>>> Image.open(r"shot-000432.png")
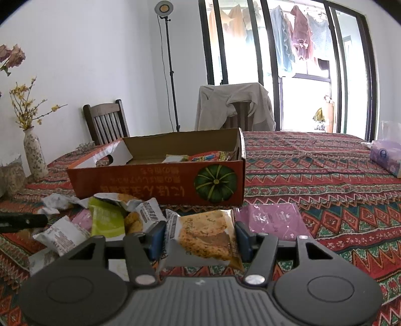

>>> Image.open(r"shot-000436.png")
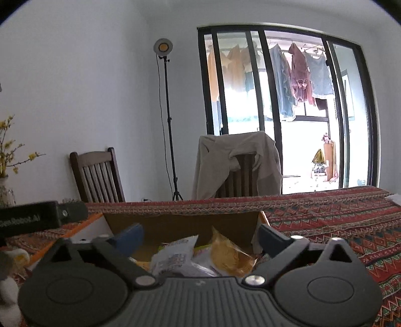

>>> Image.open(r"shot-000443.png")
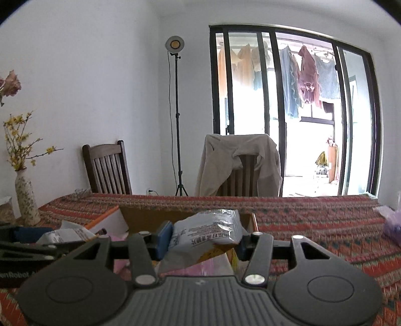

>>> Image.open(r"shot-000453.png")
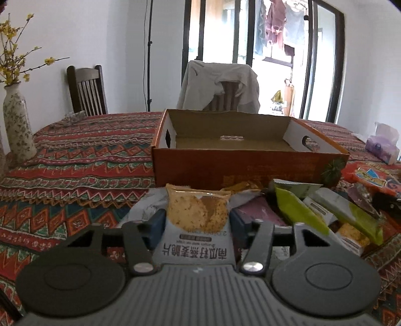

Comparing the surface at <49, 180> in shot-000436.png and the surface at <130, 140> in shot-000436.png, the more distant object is the surface at <130, 140> in shot-000436.png.
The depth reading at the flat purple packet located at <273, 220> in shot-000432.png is 19.3 cm.
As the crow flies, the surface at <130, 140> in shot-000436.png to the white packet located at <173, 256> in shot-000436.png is 145.9 cm.
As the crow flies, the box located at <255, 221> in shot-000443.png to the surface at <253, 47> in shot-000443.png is 236.4 cm.
